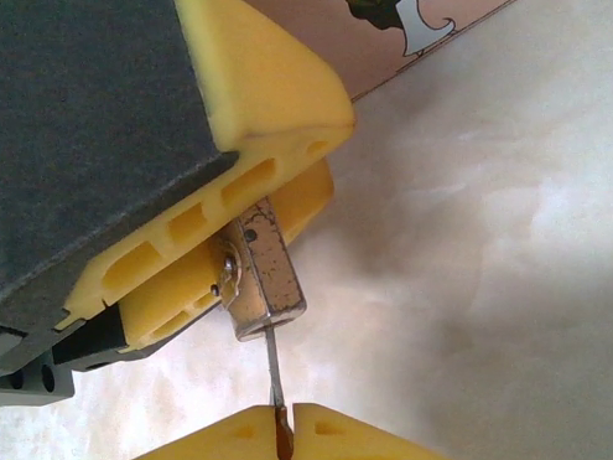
From where the picture was taken, the point at (607, 404) is about 3.1 inches away.
The point at (606, 134) sits 3.6 inches from the camera.
The estimated distance from the point at (606, 134) to the point at (61, 44) is 3.7 inches.
Measured point to point, the point at (607, 404) and the point at (445, 254) are 1.6 inches apart.
Between the point at (222, 9) and the point at (587, 82), the distance is 2.8 inches.
